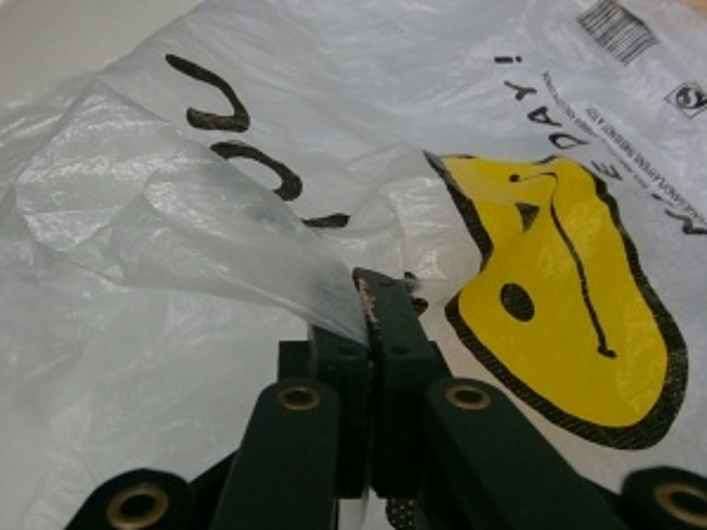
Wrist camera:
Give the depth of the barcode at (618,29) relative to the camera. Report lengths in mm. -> 268
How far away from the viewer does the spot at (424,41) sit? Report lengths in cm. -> 28.9
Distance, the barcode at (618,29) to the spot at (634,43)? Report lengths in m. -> 0.011
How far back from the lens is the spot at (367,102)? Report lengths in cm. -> 26.7
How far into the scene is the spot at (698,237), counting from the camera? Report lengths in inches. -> 9.6
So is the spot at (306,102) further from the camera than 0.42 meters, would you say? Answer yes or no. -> no
